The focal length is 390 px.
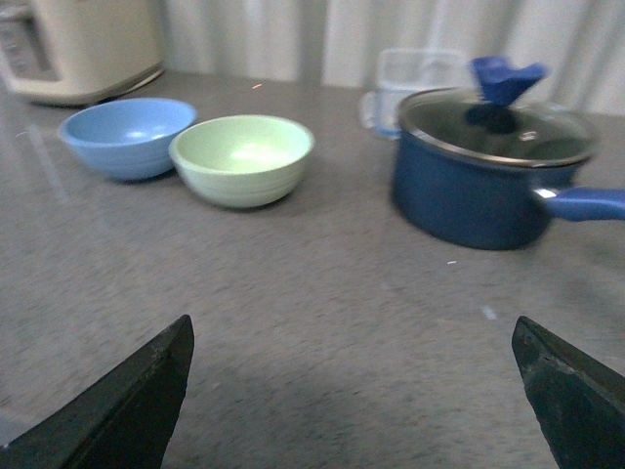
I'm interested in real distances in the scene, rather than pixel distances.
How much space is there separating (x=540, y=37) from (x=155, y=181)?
0.623m

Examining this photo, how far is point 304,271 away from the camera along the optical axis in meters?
0.317

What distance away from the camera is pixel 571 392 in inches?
3.14

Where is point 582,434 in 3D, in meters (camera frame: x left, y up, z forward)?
(-0.054, -0.039, 0.078)

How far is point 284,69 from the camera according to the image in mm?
731

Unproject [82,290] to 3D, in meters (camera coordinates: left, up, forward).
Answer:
(0.177, -0.040, 0.297)

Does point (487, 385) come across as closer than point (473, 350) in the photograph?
Yes

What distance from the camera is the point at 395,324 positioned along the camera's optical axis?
27.4cm

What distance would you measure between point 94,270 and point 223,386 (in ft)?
0.530

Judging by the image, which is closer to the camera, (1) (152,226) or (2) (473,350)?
(2) (473,350)

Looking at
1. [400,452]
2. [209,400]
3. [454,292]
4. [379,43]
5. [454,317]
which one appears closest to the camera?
[400,452]

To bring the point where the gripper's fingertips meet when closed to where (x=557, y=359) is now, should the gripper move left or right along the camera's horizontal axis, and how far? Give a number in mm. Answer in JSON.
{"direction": "right", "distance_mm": 45}

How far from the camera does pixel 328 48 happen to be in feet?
2.280

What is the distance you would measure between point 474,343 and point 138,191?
1.159 ft

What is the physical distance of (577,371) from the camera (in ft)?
0.256

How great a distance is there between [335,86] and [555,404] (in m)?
0.708

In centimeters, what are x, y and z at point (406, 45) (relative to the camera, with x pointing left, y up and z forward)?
(-16.4, 33.8, 67.5)

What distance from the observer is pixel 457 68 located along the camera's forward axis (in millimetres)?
666

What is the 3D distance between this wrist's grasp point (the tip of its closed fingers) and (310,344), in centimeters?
16.7

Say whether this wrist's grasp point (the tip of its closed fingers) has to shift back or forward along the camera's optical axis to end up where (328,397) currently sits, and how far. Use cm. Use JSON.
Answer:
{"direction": "forward", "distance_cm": 13.0}

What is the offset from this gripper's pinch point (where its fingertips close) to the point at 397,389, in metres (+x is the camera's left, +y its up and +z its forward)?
(-0.044, -0.068, 0.134)

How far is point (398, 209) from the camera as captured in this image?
0.384 meters

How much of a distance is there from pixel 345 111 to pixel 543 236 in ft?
1.193

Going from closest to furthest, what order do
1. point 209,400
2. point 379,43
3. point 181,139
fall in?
point 209,400
point 181,139
point 379,43

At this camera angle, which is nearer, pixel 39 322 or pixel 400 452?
pixel 400 452

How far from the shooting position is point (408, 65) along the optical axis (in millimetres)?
680

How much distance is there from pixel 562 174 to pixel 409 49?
0.477 m
